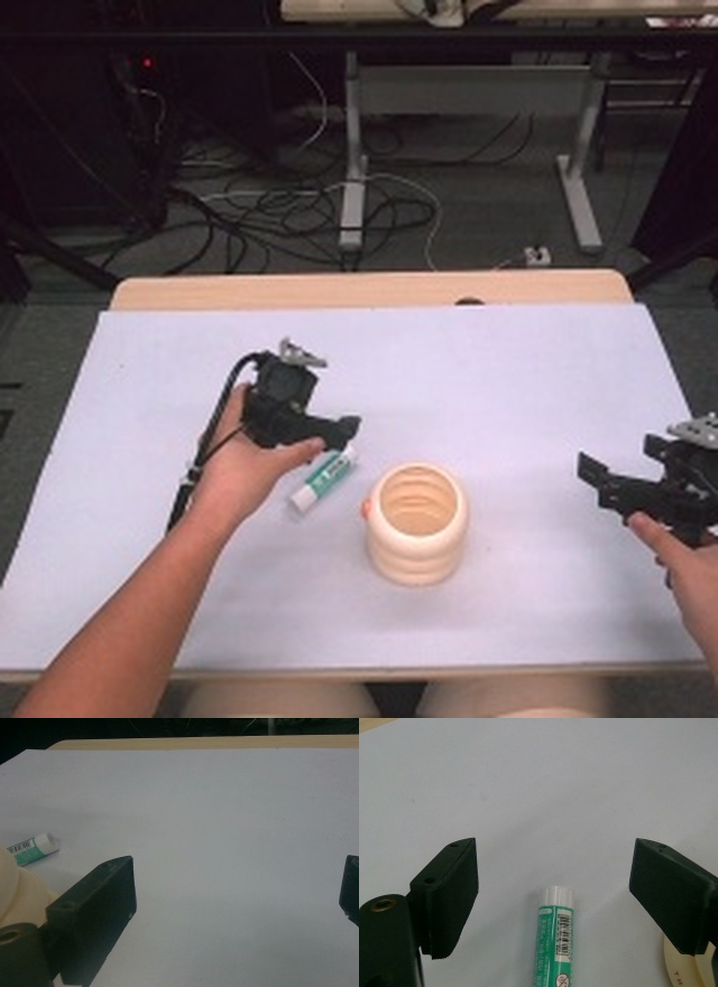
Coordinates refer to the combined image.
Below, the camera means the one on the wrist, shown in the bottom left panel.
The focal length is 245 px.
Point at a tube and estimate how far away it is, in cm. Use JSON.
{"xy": [31, 849], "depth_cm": 28.6}
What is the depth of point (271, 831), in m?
0.27
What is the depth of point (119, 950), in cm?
20.2
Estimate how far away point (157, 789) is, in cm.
36.4
